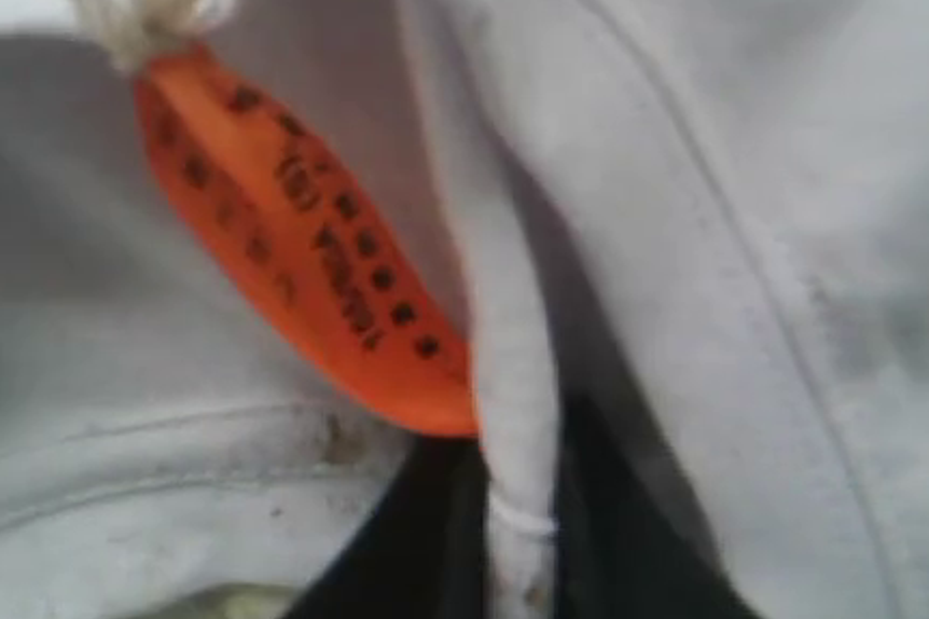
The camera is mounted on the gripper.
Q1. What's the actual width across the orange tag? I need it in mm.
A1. 15

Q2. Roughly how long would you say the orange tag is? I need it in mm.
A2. 46

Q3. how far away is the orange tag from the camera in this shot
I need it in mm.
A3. 99

